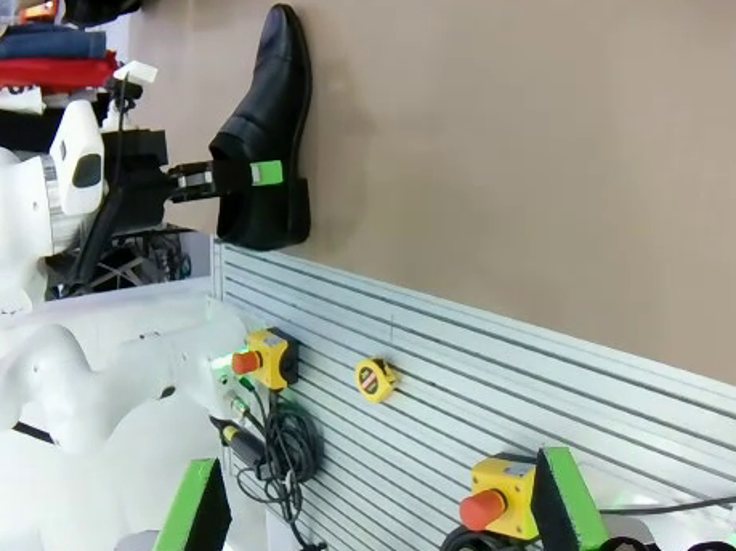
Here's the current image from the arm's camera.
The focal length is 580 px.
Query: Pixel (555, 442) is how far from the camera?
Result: 59.6 cm
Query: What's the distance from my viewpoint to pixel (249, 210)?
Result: 59.6 cm
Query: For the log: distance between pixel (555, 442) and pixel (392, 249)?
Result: 28.1 cm
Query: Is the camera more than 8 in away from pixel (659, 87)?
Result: yes
